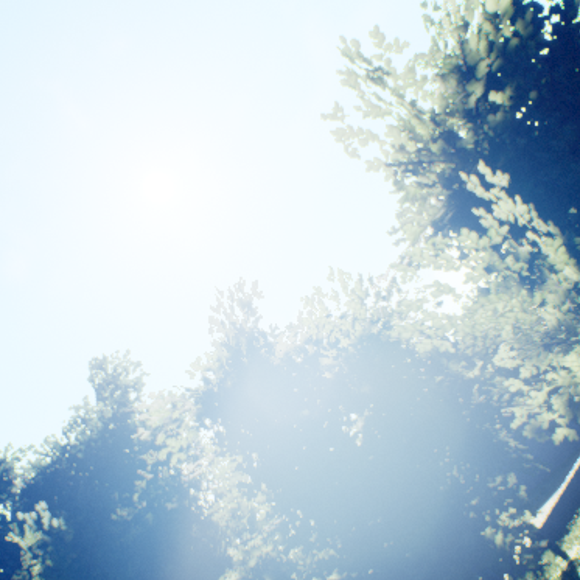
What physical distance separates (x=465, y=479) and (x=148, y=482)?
36.4 m

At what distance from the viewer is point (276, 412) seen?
7.93m

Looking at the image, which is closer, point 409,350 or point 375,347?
point 375,347

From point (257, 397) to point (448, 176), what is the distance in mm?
5465

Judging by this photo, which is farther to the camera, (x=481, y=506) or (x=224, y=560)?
(x=224, y=560)

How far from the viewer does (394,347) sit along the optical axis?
22.8 ft

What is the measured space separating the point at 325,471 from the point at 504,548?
10.2ft

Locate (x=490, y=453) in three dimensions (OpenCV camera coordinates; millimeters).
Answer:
(2610, 2181, 6497)

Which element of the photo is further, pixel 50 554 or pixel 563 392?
pixel 50 554

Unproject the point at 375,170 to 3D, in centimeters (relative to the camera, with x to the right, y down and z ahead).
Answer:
(67, -93, 417)

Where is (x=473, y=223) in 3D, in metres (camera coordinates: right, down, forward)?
(1.44, -0.50, 4.11)

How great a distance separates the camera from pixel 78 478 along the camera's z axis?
44.9 metres

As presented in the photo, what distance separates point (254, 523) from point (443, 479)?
2.96 m

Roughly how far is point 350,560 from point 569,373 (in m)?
4.84

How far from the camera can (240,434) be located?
7811 millimetres

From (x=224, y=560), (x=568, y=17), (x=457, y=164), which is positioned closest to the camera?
(x=568, y=17)

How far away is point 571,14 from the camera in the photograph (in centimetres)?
276

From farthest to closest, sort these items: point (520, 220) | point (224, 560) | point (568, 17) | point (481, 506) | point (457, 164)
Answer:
1. point (224, 560)
2. point (481, 506)
3. point (457, 164)
4. point (568, 17)
5. point (520, 220)

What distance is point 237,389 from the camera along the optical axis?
8219 mm

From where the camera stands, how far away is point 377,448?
6852 millimetres

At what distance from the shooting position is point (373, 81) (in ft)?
13.0

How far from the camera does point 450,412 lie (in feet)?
24.3

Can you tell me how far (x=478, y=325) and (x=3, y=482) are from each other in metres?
45.9
